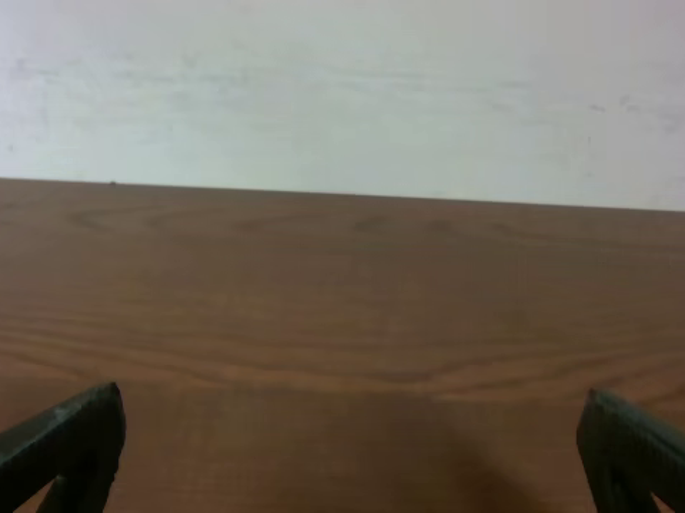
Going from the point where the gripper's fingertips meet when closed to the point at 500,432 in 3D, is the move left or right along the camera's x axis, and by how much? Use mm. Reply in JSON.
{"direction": "right", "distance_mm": 100}

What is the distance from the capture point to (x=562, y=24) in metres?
0.50

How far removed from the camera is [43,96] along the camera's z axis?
22.49 inches

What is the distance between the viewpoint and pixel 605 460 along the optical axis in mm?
85

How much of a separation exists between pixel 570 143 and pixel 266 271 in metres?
0.40

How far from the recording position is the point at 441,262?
475 millimetres

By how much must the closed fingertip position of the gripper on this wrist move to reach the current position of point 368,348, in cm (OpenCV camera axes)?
(1.9, 3.8, 26.8)

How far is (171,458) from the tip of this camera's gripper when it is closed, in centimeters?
22.4

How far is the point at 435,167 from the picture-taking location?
22.94 inches

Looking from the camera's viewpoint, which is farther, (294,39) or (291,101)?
(291,101)

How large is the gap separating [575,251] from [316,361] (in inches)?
12.97

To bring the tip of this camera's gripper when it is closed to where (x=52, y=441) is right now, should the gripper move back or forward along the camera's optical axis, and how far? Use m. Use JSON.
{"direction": "back", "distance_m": 0.021}

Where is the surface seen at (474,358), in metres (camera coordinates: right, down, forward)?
(0.102, 0.079, 0.357)

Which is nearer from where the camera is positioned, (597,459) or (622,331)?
(597,459)

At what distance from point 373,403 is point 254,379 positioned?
8.6cm

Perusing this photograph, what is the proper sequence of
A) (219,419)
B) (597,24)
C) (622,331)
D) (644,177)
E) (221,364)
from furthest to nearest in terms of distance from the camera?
(644,177) → (597,24) → (622,331) → (221,364) → (219,419)

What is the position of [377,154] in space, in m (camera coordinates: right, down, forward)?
(0.044, -0.128, 0.579)

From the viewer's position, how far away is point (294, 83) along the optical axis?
544 millimetres

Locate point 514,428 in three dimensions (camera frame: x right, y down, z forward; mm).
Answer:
(113, 113, 300)

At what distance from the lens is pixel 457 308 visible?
41.1cm

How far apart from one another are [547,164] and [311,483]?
47.9cm

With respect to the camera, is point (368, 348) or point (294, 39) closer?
point (368, 348)

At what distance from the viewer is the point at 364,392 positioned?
0.32 metres

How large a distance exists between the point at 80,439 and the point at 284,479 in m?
0.21

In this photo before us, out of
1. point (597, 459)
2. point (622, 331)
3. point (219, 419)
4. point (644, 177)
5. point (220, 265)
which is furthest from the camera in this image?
point (644, 177)

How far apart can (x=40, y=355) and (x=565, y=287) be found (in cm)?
45.5

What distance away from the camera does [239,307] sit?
0.40 meters
